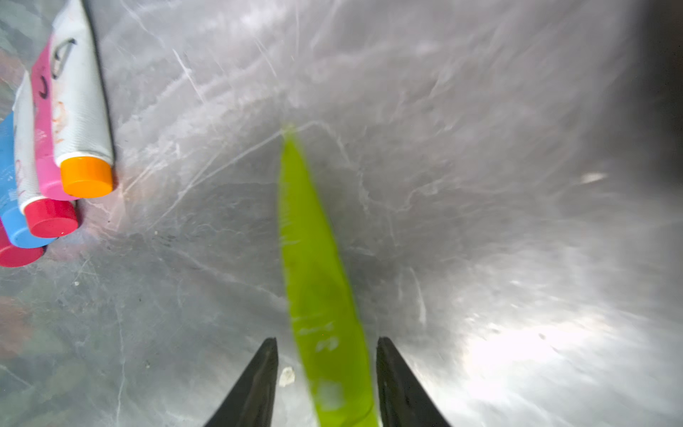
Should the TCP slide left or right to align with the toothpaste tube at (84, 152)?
For the toothpaste tube at (84, 152), it's left.

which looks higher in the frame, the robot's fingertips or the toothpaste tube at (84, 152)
The toothpaste tube at (84, 152) is higher in the frame.

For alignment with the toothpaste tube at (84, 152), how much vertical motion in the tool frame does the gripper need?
About 1.9 inches up.

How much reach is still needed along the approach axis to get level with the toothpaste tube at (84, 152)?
About 4.5 inches, forward only.

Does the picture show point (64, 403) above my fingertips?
No.

